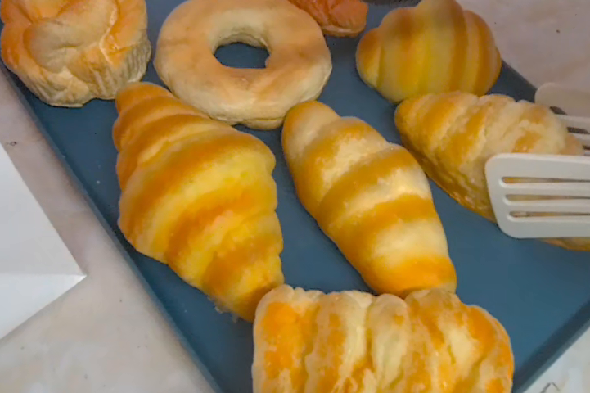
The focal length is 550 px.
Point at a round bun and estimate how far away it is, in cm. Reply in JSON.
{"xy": [74, 26], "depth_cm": 29.7}
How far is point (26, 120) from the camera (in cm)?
33.1
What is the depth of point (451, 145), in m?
0.31
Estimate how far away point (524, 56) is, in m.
0.40
